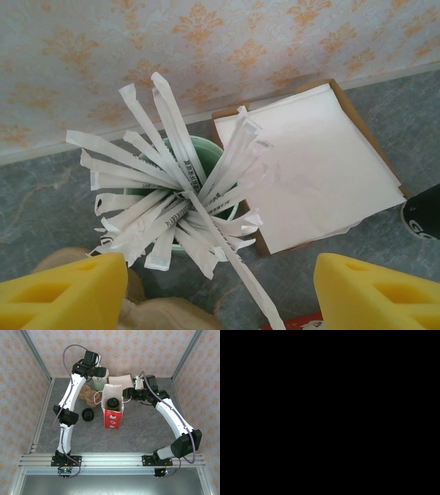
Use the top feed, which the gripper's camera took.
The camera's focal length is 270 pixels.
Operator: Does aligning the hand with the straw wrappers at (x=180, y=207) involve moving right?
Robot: Nope
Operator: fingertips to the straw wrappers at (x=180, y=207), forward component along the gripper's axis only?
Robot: 159 mm
